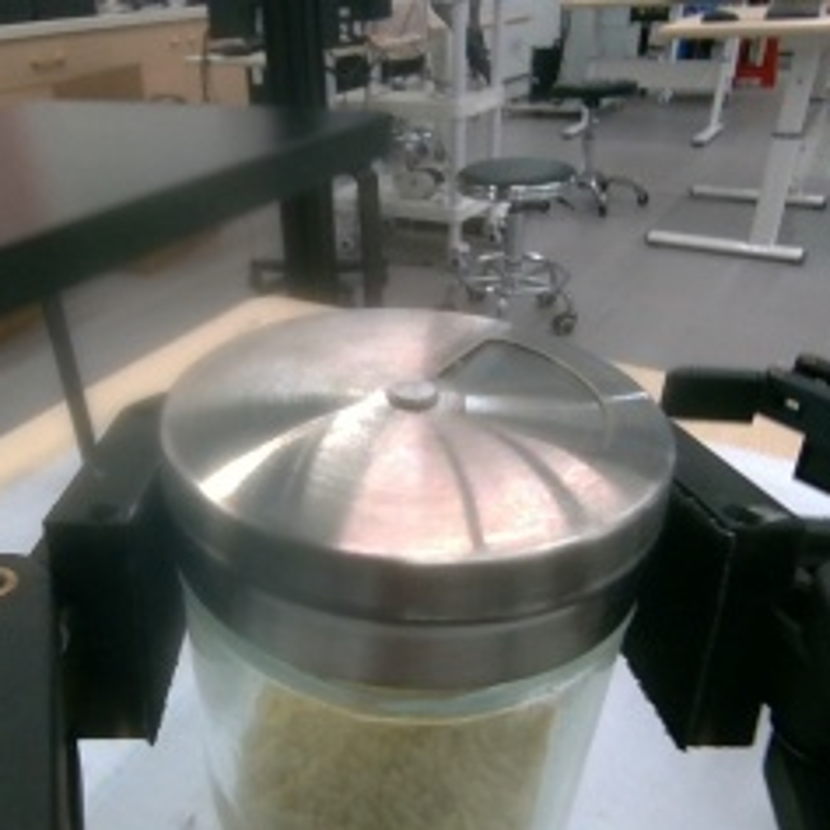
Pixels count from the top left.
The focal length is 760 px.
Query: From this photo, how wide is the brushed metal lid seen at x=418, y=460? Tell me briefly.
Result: The breadth of the brushed metal lid seen at x=418, y=460 is about 4.6 centimetres.
